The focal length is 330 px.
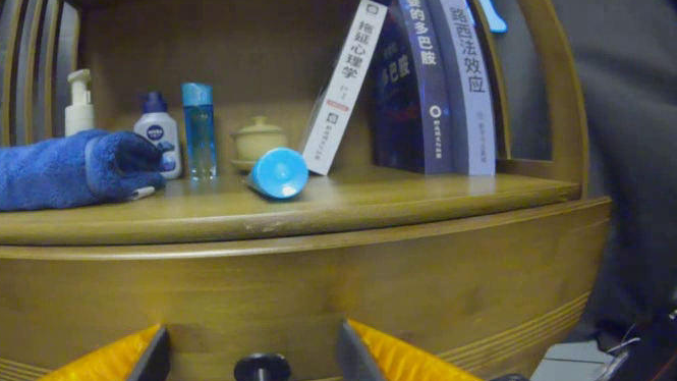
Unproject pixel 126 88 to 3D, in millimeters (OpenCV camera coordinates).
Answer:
(-320, -194, 424)

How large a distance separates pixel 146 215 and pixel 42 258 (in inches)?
2.55

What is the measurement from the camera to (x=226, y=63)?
0.47m

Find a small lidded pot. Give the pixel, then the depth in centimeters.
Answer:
[259, 139], 38.8 centimeters

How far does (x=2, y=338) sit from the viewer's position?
97 millimetres

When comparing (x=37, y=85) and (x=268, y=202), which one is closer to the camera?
(x=268, y=202)

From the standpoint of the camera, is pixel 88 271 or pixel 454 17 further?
pixel 454 17

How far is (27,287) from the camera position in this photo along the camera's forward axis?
105mm

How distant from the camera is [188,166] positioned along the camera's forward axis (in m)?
0.41

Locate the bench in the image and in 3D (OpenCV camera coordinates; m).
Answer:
(408,197), at (0.043, 0.004, 0.202)

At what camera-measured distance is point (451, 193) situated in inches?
8.39

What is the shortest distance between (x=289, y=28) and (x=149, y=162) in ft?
1.20

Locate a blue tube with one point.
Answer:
(278, 173)

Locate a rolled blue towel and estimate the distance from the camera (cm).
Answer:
(52,173), 16.7 cm

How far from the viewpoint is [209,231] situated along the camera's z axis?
0.15 metres

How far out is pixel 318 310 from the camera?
147mm

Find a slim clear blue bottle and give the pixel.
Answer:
(199,130)

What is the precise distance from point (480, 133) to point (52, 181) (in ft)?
1.22

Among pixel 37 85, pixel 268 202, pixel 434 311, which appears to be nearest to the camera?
pixel 434 311

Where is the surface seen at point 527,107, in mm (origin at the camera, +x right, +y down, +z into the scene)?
(500, -239, 729)

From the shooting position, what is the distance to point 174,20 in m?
0.43

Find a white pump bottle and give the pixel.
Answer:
(79,105)

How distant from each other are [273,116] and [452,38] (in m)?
0.31
